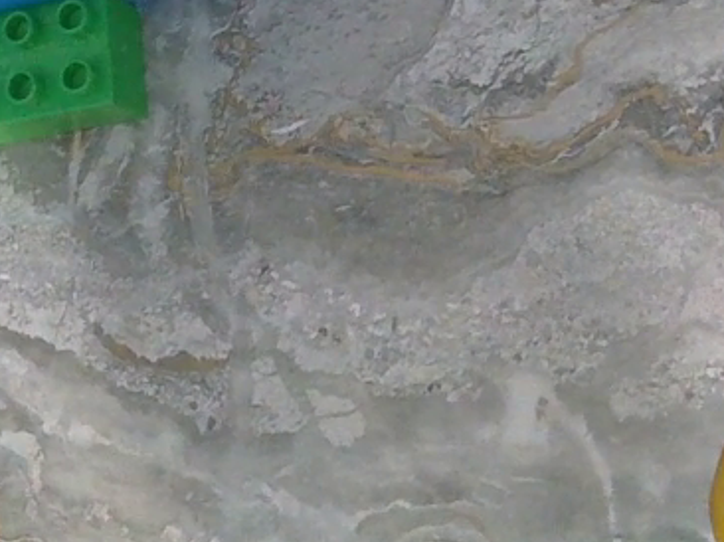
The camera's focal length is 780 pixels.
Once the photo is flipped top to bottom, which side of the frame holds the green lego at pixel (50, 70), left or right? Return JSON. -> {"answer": "left"}
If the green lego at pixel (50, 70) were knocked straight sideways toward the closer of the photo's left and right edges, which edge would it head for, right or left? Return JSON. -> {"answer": "left"}
